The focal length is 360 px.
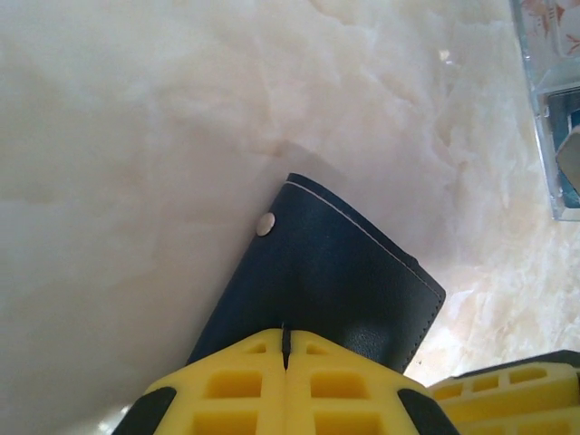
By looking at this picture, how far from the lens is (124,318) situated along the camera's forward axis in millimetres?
83

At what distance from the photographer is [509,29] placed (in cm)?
16.3

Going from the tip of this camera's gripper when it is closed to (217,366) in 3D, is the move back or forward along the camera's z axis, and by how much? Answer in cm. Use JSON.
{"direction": "back", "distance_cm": 2.2}

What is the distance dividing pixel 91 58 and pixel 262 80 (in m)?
0.04

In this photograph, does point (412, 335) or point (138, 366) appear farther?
point (412, 335)

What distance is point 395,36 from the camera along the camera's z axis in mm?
121

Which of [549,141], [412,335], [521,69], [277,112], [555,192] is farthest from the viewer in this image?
[555,192]

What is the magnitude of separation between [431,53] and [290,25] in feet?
0.22

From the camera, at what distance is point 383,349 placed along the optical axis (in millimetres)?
115

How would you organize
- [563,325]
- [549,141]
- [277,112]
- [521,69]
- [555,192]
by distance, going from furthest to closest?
[563,325] → [555,192] → [549,141] → [521,69] → [277,112]

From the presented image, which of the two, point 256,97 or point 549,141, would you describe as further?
point 549,141

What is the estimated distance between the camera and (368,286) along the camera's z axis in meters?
0.11

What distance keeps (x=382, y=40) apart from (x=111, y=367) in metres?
0.12

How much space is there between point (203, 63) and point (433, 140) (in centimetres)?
9.8

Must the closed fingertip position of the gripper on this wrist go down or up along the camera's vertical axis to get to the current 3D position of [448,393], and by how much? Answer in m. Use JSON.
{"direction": "down", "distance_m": 0.021}

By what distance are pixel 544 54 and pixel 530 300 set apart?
151 millimetres

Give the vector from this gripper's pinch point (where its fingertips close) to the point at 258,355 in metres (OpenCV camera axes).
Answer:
(-0.006, -0.005, -0.017)

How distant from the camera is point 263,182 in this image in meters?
0.10

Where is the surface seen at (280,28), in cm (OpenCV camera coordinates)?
(-0.1, -5.2, 9.5)

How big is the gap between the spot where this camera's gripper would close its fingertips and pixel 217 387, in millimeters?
27

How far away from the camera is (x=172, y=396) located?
0.06m

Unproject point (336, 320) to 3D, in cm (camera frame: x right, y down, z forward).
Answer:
(1.5, 2.9, 10.3)

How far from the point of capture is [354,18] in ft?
0.36

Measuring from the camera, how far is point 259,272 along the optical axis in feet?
0.30

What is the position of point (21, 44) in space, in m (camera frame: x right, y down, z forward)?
(-0.048, -0.032, 0.065)

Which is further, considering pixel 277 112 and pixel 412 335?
pixel 412 335

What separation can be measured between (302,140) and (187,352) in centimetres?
6.7
